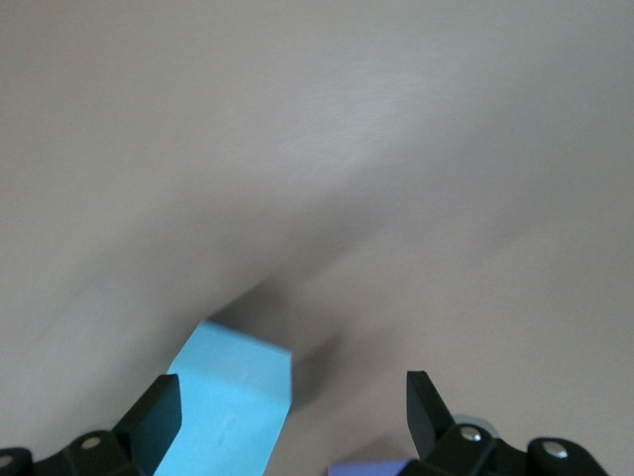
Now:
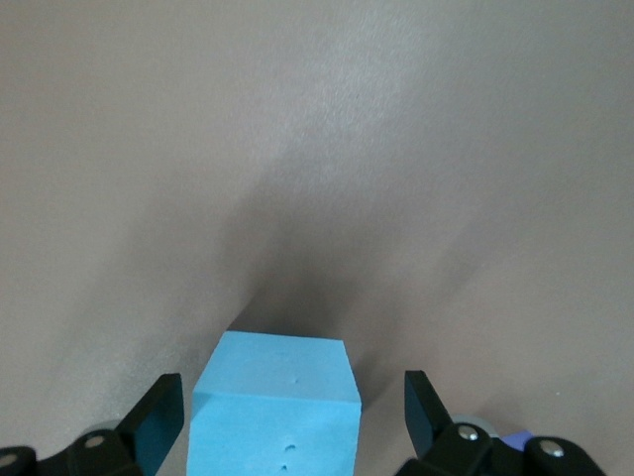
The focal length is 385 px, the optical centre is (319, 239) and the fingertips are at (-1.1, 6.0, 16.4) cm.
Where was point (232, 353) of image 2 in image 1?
[202, 343]
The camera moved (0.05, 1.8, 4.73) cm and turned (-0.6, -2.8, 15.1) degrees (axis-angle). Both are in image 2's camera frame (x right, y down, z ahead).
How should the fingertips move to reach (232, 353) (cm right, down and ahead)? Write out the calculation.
Match in image 1: (202, 343)
Lens distortion: small
With the camera's turn undone = (202, 343) rotated by (0.6, 2.8, -15.1) degrees = (252, 362)
Disparity in x = 252 - 232 = 20 px
Pixels from centre = 252 - 319 = -67 px
Depth = (focal length * move right - pixels from centre * move ahead) / disparity = (385 * 0.05 - (-67) * 4.73) / 20 = (19.25 - (-316.91)) / 20 = 336.16 / 20 = 16.8 cm
Right of the camera = (x - centre x) * depth / focal length = (232 - 319) * 16.8 / 385 = -3.8 cm
Down from the camera = (y - centre y) * depth / focal length = (353 - 239) * 16.8 / 385 = 5.0 cm
Offset = (right, down, depth) - fingertips = (-3.8, 5.0, 16.8) - (-1.1, 6.0, 16.4) = (-2.7, -1.0, 0.4) cm
If I closed now, would that point be between the fingertips? maybe
